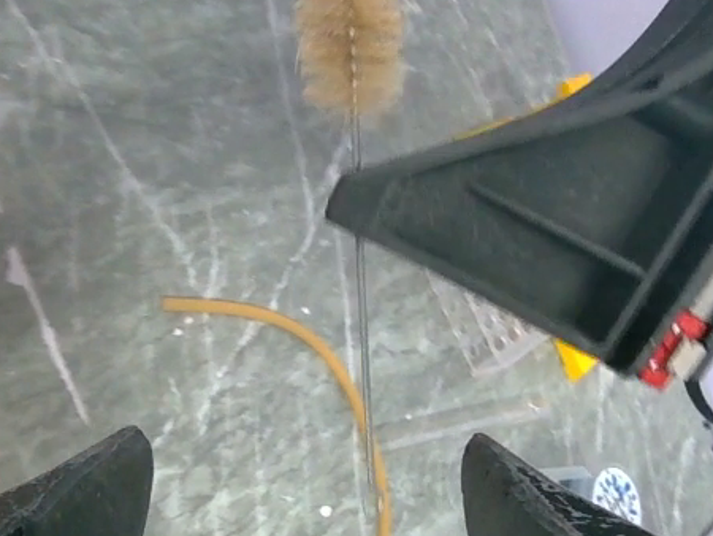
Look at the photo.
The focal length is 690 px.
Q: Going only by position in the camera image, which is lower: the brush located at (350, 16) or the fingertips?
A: the fingertips
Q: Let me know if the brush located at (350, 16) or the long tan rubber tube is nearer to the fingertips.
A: the brush
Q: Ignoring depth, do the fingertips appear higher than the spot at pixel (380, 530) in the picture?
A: yes
